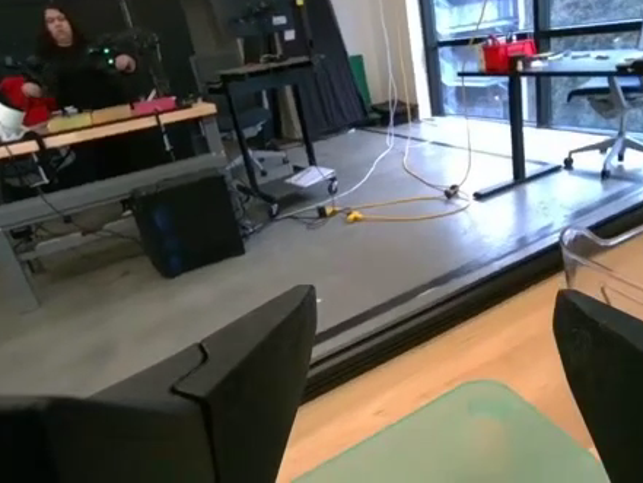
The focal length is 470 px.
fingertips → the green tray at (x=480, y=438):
140 millimeters
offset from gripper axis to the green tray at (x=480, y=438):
right by 32 millimeters and down by 113 millimeters
